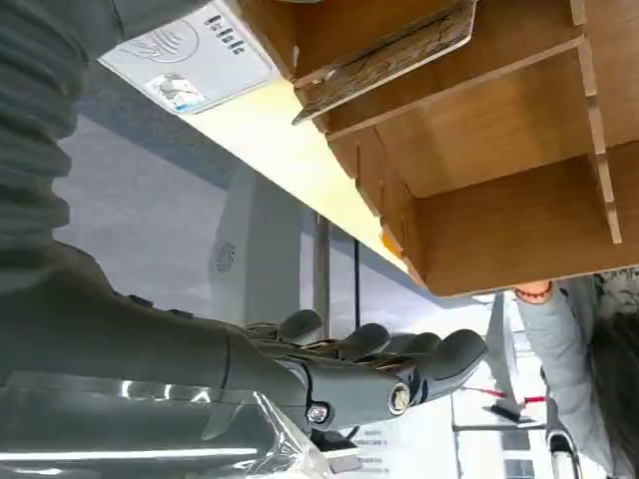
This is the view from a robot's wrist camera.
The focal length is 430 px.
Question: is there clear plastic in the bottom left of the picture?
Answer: yes, there's a shiny piece of clear plastic there.

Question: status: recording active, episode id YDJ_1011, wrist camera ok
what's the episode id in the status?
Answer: the episode id is YDJ_1011.

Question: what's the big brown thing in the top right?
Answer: a wooden box with compartments

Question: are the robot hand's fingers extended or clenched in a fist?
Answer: they're extended, not clenched in a fist.

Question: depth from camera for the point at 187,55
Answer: 22.3 cm or so.

